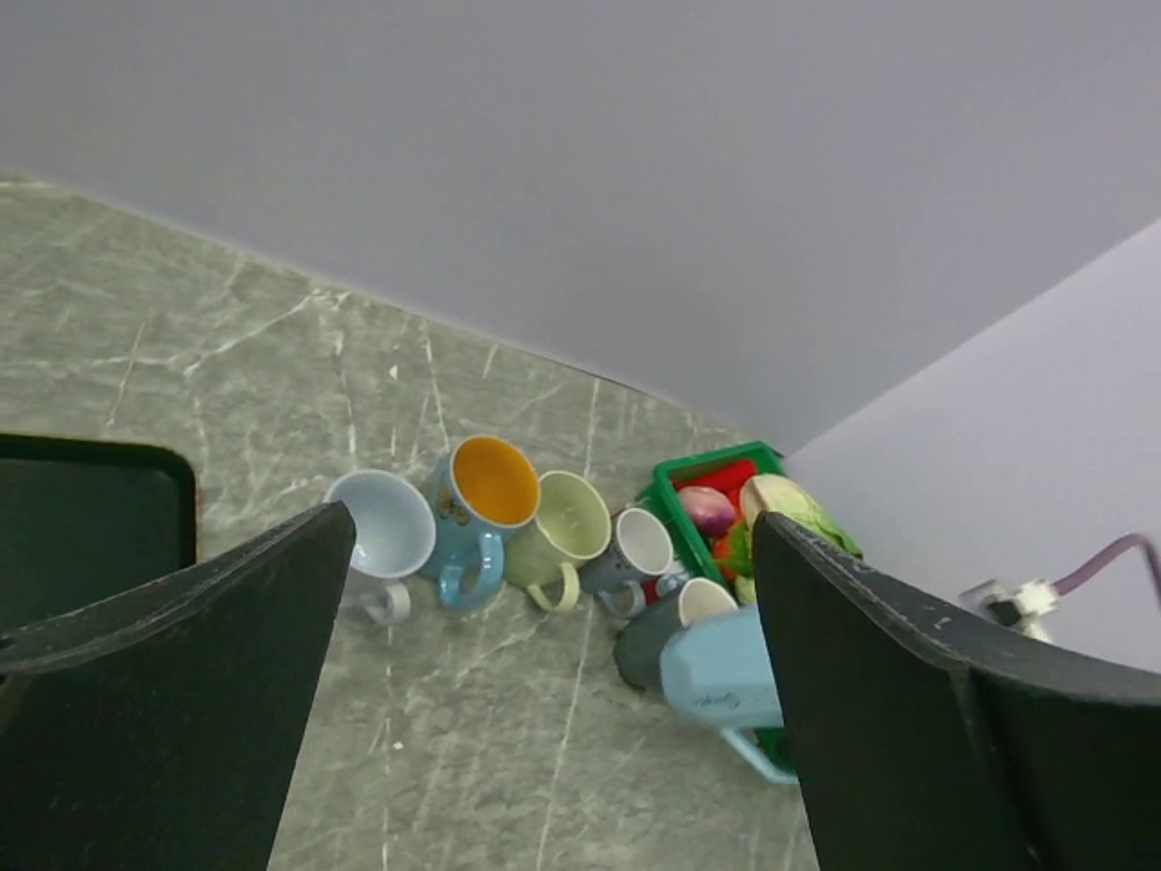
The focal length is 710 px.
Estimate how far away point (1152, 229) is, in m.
0.77
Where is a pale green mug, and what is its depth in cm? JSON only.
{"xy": [570, 530], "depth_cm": 67.4}
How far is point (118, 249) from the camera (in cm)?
60.5
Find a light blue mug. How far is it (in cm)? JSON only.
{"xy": [485, 470], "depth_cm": 60.1}
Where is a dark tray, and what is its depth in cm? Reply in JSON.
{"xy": [98, 516], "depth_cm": 48.6}
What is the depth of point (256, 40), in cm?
52.5
